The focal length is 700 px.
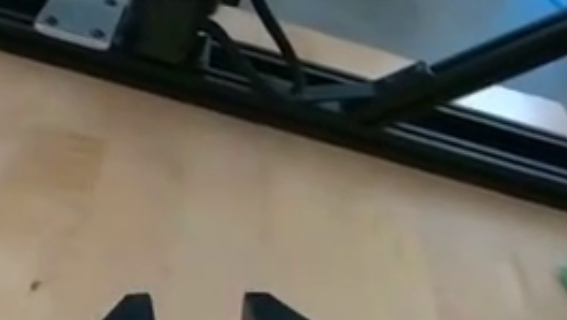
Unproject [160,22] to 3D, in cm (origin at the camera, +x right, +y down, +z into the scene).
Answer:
(-7.8, -8.6, 43.3)

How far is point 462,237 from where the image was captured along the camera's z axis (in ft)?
1.449

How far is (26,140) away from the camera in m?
0.360

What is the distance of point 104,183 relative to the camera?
1.170ft

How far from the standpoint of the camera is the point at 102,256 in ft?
1.033

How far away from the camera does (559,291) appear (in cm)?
43.3

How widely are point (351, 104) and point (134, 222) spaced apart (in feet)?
0.597

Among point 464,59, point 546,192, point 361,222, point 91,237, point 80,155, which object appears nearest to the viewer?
point 91,237

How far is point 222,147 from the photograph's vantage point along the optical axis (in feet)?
1.395

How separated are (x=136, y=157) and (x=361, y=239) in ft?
0.437

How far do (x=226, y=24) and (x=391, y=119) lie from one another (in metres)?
0.151

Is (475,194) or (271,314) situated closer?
(271,314)

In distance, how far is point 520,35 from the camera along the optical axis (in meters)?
0.446

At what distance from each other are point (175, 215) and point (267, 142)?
10.9cm

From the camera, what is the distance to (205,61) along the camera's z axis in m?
0.458

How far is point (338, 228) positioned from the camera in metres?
0.401

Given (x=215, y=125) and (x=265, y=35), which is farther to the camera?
(x=265, y=35)

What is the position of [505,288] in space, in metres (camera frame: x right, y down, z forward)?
(0.119, 0.072, 0.415)

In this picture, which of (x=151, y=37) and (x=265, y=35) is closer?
(x=151, y=37)

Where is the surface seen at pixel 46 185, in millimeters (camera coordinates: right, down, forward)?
(-120, 13, 338)

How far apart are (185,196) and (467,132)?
23.2cm

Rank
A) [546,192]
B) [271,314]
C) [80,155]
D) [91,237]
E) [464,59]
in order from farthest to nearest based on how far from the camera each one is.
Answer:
1. [546,192]
2. [464,59]
3. [80,155]
4. [91,237]
5. [271,314]

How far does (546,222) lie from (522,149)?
6.3 centimetres
